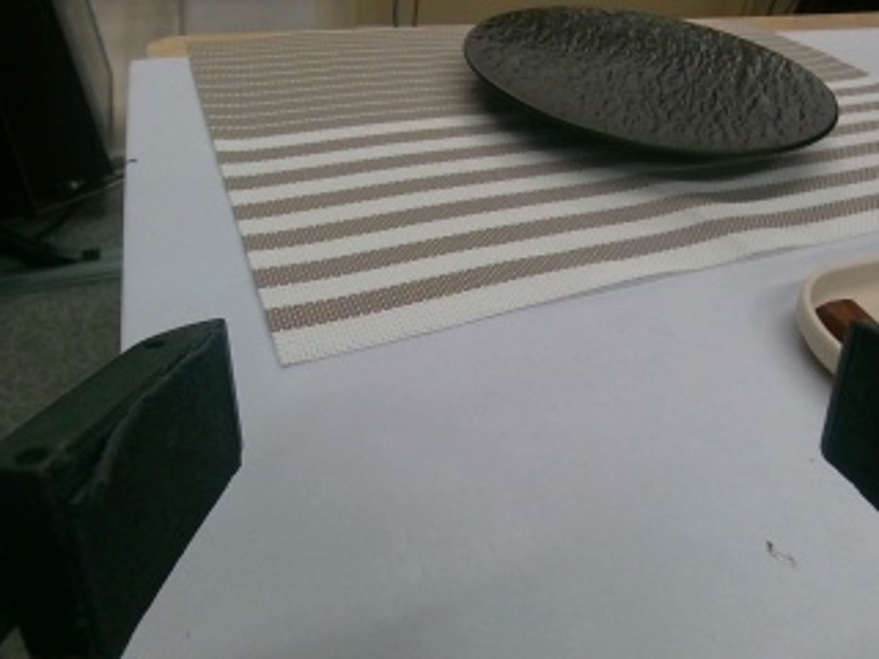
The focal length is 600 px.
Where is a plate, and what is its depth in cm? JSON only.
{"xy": [646, 75], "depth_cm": 36.6}
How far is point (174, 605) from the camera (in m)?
0.132
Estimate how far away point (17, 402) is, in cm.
97.0
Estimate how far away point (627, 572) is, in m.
0.145
